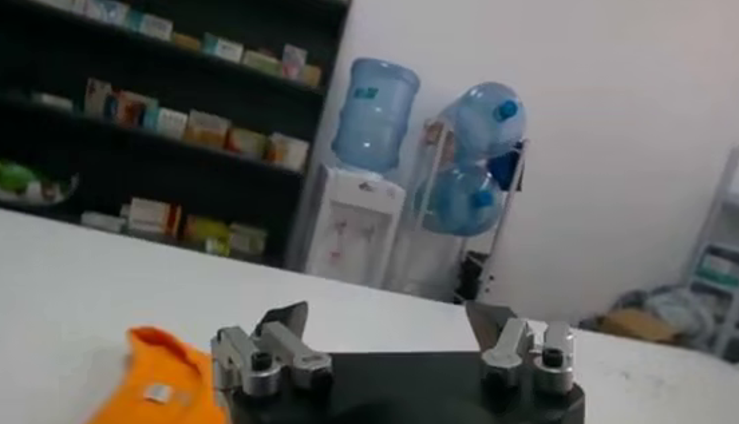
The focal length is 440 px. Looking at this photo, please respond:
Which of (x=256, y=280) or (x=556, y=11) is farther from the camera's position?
(x=556, y=11)

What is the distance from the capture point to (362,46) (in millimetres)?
1832

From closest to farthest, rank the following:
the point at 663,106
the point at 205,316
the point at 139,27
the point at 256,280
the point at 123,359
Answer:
the point at 123,359 → the point at 205,316 → the point at 256,280 → the point at 139,27 → the point at 663,106

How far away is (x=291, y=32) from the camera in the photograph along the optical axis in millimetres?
1746

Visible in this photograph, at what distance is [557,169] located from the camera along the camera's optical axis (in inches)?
83.70

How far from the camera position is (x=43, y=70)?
1.623 meters

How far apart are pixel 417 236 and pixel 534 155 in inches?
26.90

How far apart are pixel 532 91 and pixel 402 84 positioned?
0.766m

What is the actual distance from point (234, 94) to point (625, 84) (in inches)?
71.69

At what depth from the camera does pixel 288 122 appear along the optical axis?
1826 mm

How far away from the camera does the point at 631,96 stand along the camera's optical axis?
211.9cm

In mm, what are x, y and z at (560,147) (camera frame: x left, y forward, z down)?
(-919, 2104, -310)

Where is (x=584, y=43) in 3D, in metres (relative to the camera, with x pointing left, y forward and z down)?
(-1.000, 2.017, -0.784)

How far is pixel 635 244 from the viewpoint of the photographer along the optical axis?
230.5 centimetres

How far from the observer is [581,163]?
2144 mm

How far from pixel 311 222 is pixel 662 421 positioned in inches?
51.14

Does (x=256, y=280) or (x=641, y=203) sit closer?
(x=256, y=280)

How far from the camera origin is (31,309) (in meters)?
0.363

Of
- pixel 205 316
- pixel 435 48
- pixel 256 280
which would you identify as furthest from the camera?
pixel 435 48

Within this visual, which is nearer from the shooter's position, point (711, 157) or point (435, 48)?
point (435, 48)

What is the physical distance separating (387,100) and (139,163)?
100.4cm

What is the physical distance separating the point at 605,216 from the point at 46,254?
7.717 ft

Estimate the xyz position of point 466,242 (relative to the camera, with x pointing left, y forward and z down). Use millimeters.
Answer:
(-459, 2082, 145)
